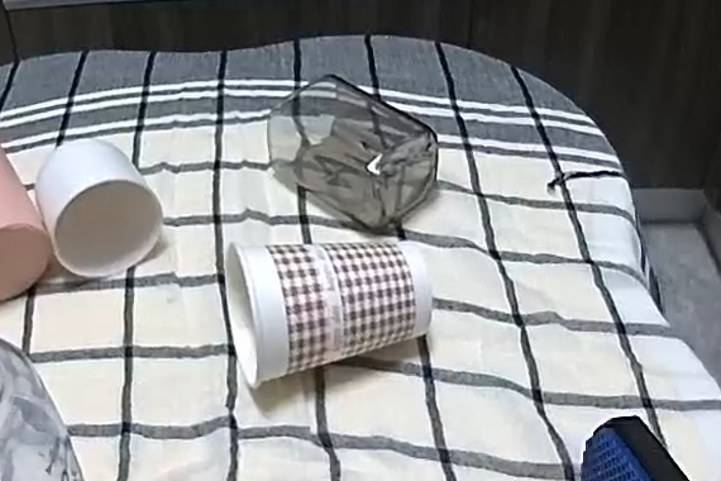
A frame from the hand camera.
Q: Splitting the photo down the middle, which half would be wrong to throw away if the white cup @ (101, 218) is needed, left or right?
[1] right
[2] left
A: [2] left
Q: If every pixel's y were replaced by height minus y, which side would the white cup land on, left or right?
[1] right
[2] left
A: [2] left
